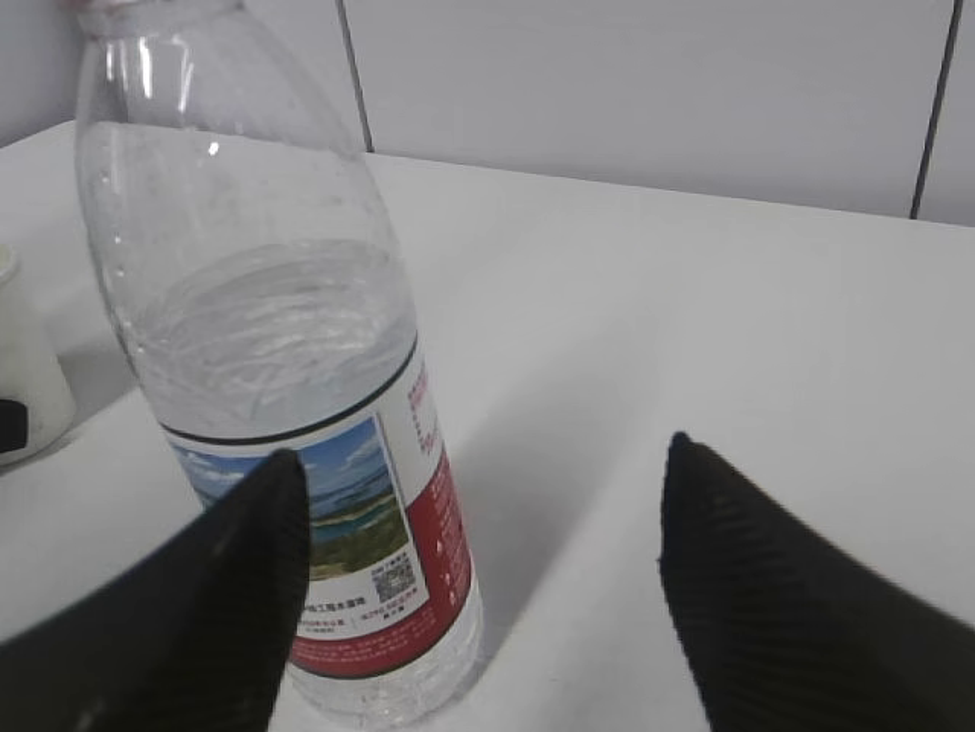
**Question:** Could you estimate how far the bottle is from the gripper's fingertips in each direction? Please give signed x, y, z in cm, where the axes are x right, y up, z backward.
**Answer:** (-3.5, 1.9, -3.7)

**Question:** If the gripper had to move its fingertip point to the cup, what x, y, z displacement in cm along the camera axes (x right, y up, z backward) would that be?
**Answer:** (-21.7, -0.2, -24.0)

